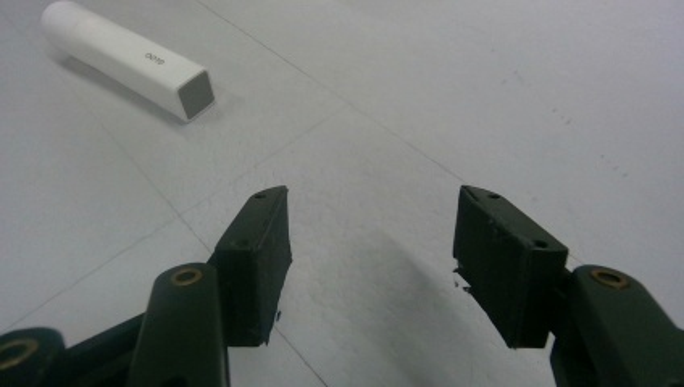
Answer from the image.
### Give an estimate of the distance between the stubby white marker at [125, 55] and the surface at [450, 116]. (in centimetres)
Approximately 15.1 cm.

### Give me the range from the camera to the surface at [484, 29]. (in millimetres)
Roughly 218 mm from the viewpoint.

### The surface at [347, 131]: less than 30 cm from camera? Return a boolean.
True

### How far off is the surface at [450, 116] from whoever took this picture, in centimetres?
I'd estimate 17.1 cm.

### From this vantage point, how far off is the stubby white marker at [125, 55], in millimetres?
The depth is 152 mm.

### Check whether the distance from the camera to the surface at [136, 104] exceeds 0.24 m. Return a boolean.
False

